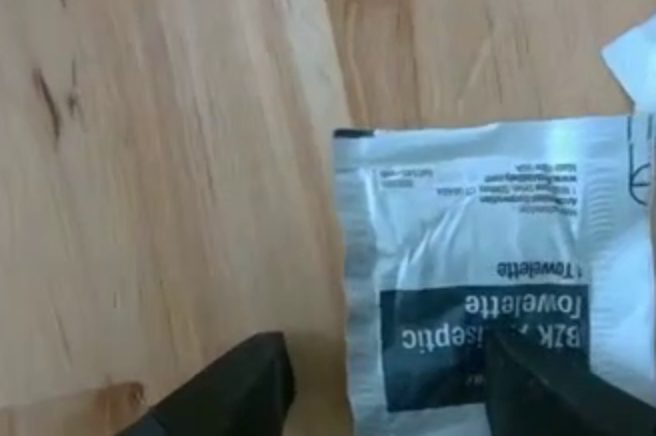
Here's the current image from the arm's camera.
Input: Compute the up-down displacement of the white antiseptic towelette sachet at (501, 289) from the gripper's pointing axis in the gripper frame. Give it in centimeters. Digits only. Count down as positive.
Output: -1.9
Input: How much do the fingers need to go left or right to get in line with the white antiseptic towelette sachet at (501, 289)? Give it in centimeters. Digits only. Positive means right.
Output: +1.4
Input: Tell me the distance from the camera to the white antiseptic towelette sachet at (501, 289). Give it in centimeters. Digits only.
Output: 9.3
